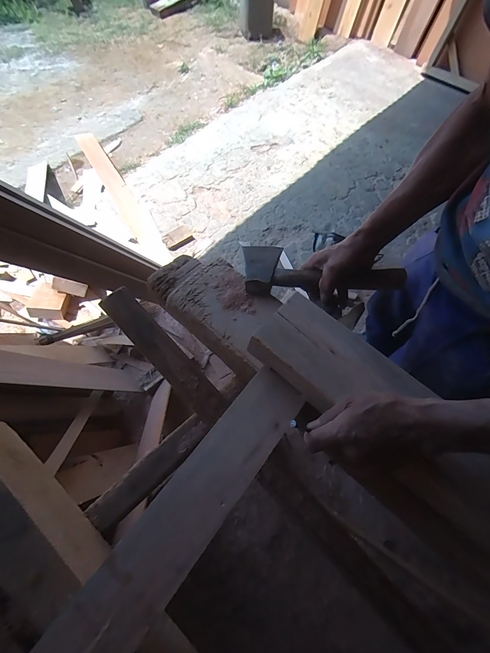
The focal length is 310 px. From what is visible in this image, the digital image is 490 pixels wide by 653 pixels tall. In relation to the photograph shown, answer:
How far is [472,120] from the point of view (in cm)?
37.5

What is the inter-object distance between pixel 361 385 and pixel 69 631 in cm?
41.2

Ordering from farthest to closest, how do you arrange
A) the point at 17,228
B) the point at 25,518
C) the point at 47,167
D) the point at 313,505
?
1. the point at 47,167
2. the point at 313,505
3. the point at 17,228
4. the point at 25,518

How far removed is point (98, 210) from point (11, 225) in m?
1.17

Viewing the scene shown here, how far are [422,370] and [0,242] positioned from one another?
2.413 ft

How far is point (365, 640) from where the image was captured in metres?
0.82

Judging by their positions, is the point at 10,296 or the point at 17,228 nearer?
the point at 17,228

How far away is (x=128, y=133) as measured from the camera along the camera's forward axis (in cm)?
202.0

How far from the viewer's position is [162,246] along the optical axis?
4.933ft

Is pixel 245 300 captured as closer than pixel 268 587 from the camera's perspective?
Yes

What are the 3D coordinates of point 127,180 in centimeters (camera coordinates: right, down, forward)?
(-65.7, -82.0, 173.9)

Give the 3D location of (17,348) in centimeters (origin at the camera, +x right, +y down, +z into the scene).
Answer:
(-56.3, 5.5, 76.5)

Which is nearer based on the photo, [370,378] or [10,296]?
[370,378]

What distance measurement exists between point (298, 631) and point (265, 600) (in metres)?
0.11

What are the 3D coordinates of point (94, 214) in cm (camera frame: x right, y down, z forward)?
(-73.3, -54.6, 150.7)

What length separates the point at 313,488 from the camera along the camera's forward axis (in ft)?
3.45

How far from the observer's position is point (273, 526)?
97.6 centimetres

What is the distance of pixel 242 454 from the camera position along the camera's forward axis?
40.5 cm

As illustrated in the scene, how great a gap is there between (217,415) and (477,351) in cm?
42.0

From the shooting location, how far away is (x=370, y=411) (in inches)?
13.76

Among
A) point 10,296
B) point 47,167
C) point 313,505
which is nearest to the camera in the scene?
point 313,505

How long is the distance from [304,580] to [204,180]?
180.4 cm

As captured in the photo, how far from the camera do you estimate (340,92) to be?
2209 mm
